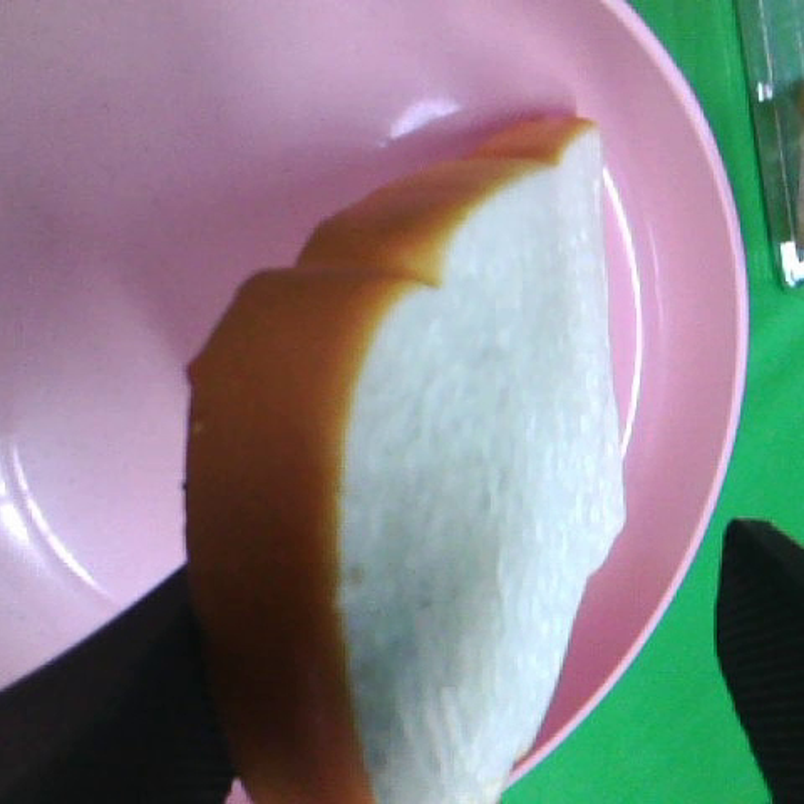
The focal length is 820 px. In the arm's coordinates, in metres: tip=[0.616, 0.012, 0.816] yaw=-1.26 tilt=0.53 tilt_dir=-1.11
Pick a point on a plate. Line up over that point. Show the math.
Plate: at (158, 149)
Going straight down, the gripper lands at: (312, 418)
Gap right in the picture ≈ -0.028 m
Gap up in the picture ≈ 0.058 m
Picture right, in the arm's axes = (cos(yaw), sin(yaw)) = (cos(-1.26), sin(-1.26)) = (0.306, -0.952)
Picture up, in the arm's axes = (-sin(yaw), cos(yaw)) = (0.952, 0.306)
Move = gap right * picture right + gap up * picture up = -0.028 * (0.306, -0.952) + 0.058 * (0.952, 0.306) = (0.047, 0.044) m
New position = tip + move = (0.616, 0.012) + (0.047, 0.044) = (0.663, 0.056) m
Distance to move = sqrt(0.047^2 + 0.044^2) = 0.064 m
Lined up before moving (within 0.02 m)? 0.064 >= 0.02, so no
